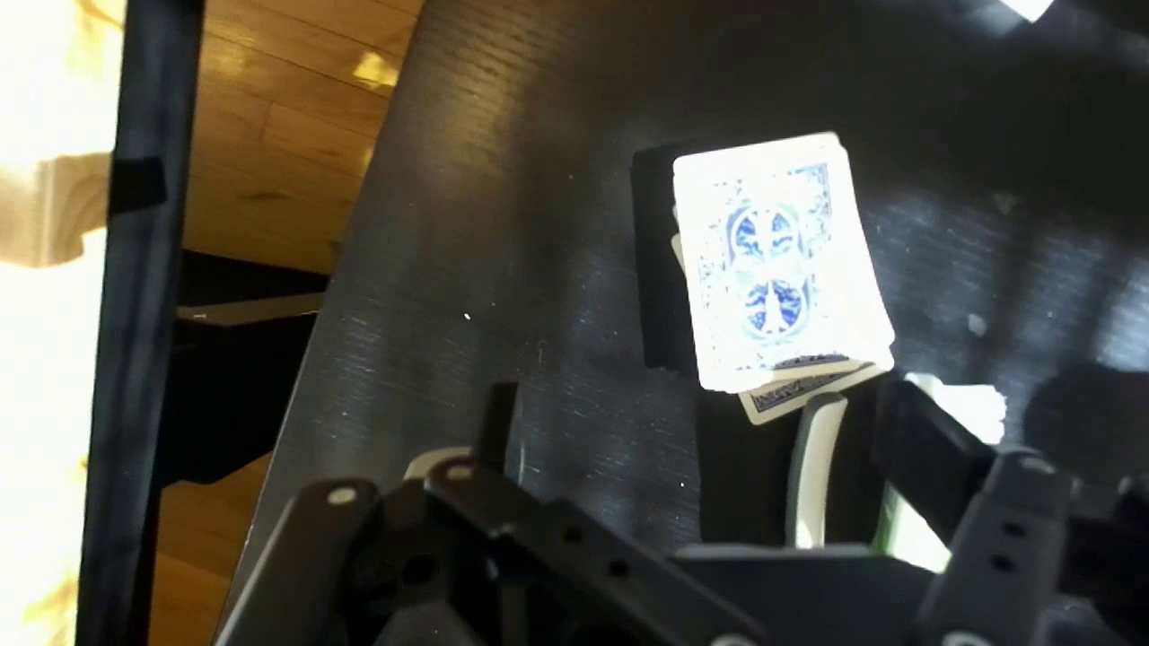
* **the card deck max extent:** 112 mm
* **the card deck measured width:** 77 mm
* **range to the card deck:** 271 mm
